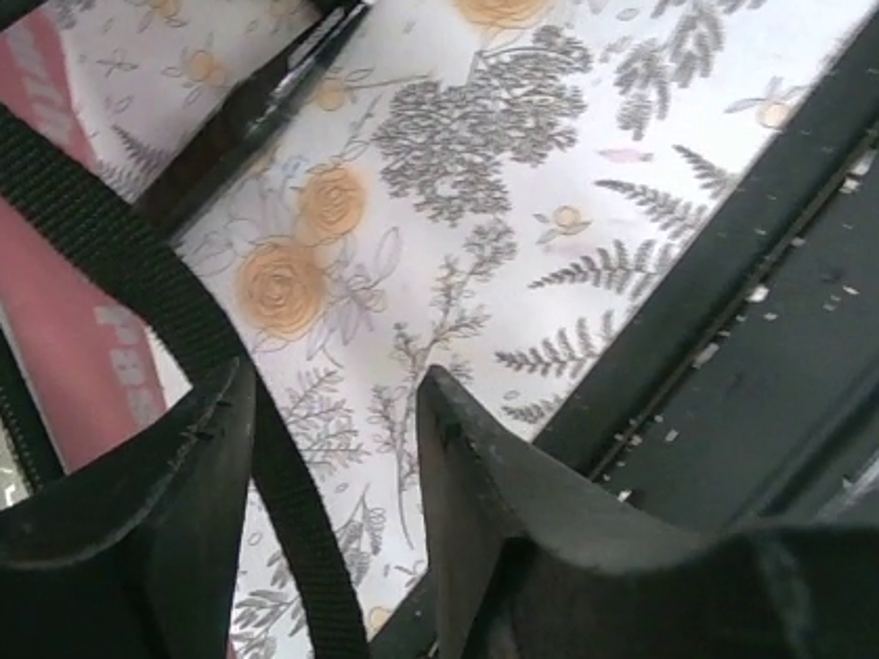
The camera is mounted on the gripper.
Operator: If the strap at (49, 183) and the black base rail at (844, 286) got mixed up and traded places, where would the strap at (49, 183) sit relative to the black base rail at (844, 286) afterward, right or left? Format: JSON
Robot: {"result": "right"}
Operator: Along the camera's left-right direction, which way would the black base rail at (844, 286) have to move to get closer to the strap at (49, 183): left or right? Format: JSON
Robot: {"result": "left"}
Operator: Which has less clearance from the photo's top edge, the black base rail at (844, 286) or the strap at (49, 183)? Format: JSON
Robot: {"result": "the strap"}
